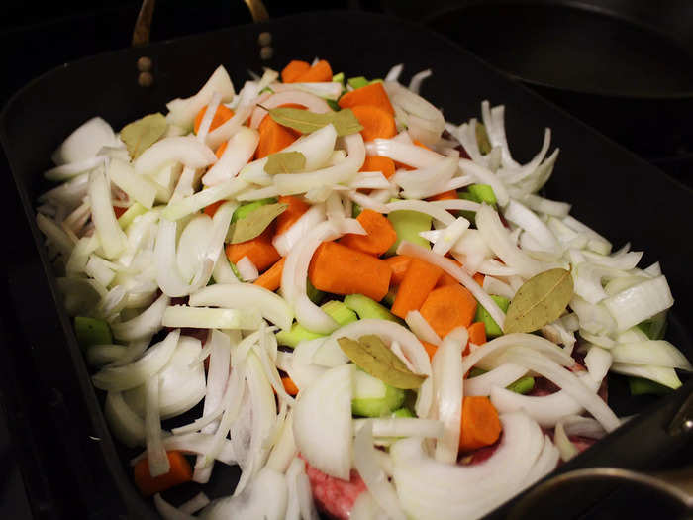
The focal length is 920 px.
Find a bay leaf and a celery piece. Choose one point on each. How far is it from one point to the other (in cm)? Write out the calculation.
Bay leaf: at (317, 120), depth ≈ 52.9 cm
Celery piece: at (306, 334), depth ≈ 47.3 cm
Gap across the image ≈ 11.9 cm
Depth gap = 52.9 - 47.3 = 5.6 cm
Straight-line distance = √(gap across the image² + depth gap²) = √(11.9² + 5.6²) = 13.2 cm
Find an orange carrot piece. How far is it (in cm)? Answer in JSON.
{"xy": [348, 271], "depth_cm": 47.0}
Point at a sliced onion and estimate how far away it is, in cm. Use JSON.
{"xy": [448, 394], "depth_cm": 43.2}
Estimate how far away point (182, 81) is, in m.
0.639
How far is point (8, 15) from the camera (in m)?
0.649
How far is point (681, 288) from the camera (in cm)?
51.2
